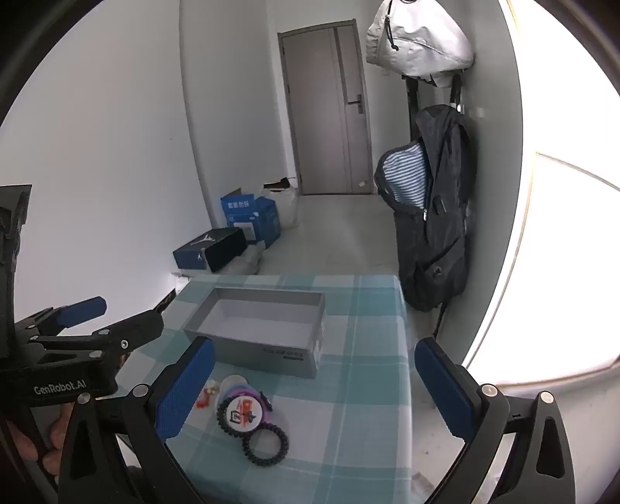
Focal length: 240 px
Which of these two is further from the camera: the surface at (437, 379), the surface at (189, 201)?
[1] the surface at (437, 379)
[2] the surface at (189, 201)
[2] the surface at (189, 201)
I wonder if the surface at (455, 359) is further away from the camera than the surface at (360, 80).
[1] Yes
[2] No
[2] No
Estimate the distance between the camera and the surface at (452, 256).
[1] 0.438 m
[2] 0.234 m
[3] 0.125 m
[1] 0.438 m
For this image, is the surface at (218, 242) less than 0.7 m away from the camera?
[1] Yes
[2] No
[2] No
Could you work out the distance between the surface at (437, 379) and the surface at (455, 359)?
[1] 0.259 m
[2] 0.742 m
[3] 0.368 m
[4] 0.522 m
[4] 0.522 m
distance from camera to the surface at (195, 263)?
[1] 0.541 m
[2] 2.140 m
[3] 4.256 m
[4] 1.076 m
[4] 1.076 m
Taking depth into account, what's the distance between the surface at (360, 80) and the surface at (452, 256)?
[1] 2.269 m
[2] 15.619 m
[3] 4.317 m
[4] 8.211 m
[1] 2.269 m
